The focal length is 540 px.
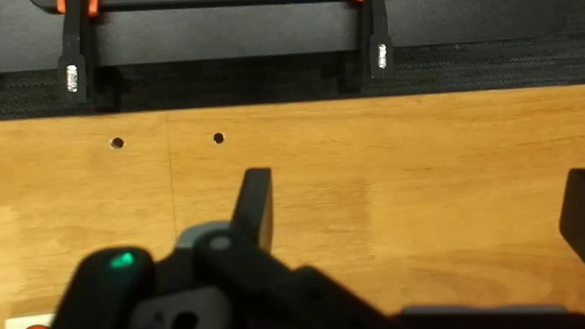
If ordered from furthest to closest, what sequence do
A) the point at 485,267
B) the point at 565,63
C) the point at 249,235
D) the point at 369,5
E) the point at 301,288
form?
the point at 565,63
the point at 485,267
the point at 369,5
the point at 249,235
the point at 301,288

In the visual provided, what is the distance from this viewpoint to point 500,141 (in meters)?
0.48

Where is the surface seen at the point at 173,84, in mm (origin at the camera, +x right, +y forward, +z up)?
(-240, 1111, 164)

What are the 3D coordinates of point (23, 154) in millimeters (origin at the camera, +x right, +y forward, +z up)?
(-213, 446, 9)

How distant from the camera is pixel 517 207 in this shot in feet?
1.61

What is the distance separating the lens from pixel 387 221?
48.1cm

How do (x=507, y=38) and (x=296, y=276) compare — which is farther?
(x=507, y=38)

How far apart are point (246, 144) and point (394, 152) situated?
0.422 feet

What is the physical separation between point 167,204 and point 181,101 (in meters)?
0.69

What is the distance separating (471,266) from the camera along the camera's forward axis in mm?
493

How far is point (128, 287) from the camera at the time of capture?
10.2 cm

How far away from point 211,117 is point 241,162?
4.5 cm

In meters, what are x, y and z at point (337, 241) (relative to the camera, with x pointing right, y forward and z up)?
(0.040, 0.478, -0.067)

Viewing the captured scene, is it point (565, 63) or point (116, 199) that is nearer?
point (116, 199)

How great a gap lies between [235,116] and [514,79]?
104.7cm

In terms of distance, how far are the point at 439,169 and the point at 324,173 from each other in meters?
0.10

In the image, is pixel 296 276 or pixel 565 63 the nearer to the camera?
pixel 296 276

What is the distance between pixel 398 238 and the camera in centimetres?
48.3

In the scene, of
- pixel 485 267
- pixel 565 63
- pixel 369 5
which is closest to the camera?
pixel 369 5

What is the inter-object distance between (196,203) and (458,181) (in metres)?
0.23

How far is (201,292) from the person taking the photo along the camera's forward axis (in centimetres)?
11.3

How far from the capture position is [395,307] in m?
0.49

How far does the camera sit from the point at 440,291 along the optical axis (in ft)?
1.62
